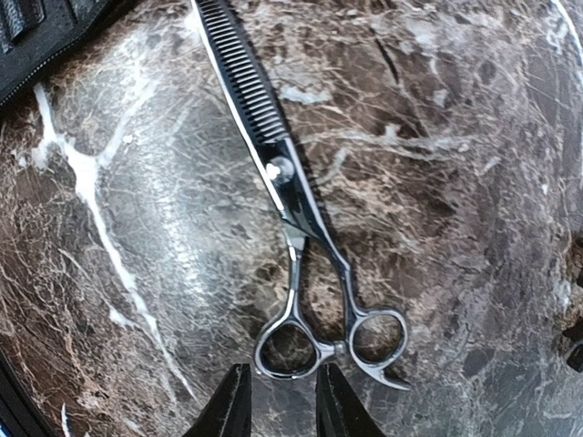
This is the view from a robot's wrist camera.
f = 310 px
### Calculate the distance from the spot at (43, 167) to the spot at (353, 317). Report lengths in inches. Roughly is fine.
5 in

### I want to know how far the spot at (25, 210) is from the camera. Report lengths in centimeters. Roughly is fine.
10 cm

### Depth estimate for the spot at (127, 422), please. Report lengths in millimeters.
120 mm

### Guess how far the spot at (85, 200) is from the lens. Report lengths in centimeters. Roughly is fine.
10 cm

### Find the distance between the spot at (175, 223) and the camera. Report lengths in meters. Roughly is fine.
0.10 m

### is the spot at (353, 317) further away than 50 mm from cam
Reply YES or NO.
YES

